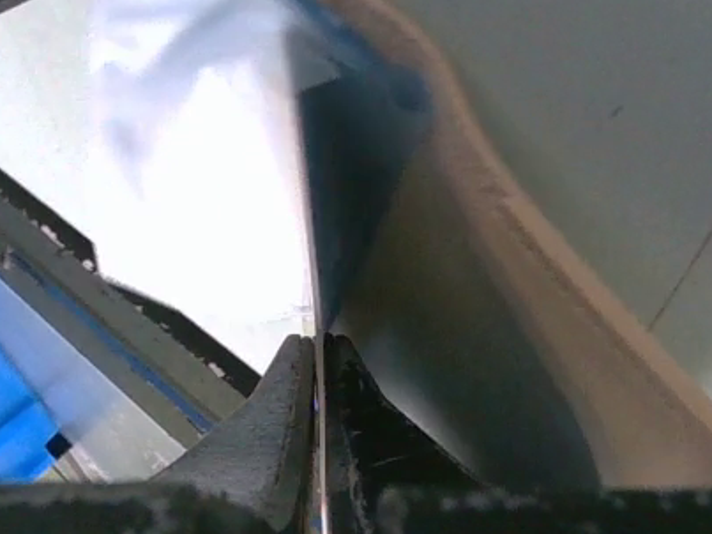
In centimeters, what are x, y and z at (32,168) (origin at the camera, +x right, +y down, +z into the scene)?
(-12.1, -3.7, 27.8)

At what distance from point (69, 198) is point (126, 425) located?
0.786 feet

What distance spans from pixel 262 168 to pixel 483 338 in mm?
48

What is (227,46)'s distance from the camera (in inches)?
4.71

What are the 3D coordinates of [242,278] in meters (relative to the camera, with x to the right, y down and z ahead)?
(-0.025, 0.003, 0.166)

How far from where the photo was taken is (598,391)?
4.76 inches

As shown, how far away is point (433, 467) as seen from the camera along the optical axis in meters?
0.085

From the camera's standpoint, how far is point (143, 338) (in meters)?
0.314

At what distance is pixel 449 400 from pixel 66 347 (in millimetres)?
355

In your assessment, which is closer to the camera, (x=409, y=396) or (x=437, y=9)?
(x=437, y=9)

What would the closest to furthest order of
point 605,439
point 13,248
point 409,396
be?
point 605,439 → point 409,396 → point 13,248

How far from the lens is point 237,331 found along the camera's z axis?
235 millimetres

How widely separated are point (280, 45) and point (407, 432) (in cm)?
6.0

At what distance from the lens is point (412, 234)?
4.78 inches

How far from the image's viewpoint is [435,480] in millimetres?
81

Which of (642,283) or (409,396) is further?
(409,396)

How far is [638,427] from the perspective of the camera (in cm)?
12.1

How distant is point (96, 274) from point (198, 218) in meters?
0.168

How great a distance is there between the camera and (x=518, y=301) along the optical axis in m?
0.118

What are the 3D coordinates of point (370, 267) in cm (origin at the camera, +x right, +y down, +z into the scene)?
(0.2, 0.0, 13.3)

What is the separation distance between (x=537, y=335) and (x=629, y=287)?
16 millimetres

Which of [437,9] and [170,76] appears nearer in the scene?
[437,9]

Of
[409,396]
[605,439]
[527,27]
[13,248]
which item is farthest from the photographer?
[13,248]
